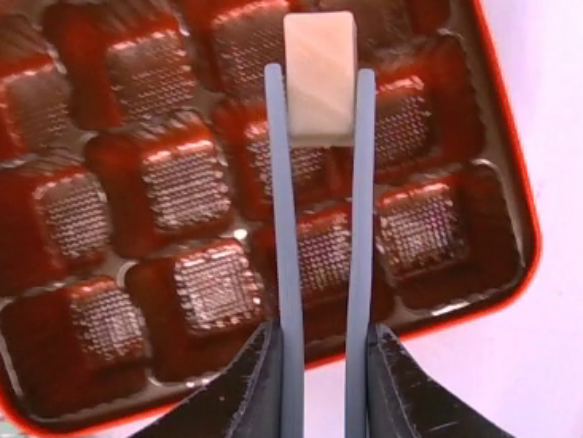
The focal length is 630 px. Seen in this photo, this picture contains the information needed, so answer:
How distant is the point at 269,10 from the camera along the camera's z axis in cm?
24.3

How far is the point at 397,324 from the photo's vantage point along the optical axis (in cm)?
20.0

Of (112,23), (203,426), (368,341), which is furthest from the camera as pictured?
(112,23)

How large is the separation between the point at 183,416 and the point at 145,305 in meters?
0.142

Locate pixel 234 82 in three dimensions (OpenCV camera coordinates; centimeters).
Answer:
(-2.1, -5.2, 24.3)

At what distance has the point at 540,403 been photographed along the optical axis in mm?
250

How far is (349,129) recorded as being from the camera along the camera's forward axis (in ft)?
0.460

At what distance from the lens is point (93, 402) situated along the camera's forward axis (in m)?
0.209

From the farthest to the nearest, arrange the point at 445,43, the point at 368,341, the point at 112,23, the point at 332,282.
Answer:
1. the point at 332,282
2. the point at 112,23
3. the point at 445,43
4. the point at 368,341

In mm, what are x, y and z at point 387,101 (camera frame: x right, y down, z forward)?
(38, -45, 243)

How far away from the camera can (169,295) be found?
0.233 metres

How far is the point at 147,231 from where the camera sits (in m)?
0.237

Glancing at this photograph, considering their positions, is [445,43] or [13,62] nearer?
[445,43]

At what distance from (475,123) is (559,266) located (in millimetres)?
83

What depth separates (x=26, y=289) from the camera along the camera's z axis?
21.7 centimetres

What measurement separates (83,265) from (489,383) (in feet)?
0.559

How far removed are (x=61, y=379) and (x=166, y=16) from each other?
13.6cm

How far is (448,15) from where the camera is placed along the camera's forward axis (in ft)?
0.660

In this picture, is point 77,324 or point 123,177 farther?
point 77,324

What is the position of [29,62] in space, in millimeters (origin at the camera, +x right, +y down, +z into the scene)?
(-97, -57, 241)

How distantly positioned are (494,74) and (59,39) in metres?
0.139

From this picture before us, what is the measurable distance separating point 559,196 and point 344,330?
0.360 ft

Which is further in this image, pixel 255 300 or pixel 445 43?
pixel 255 300
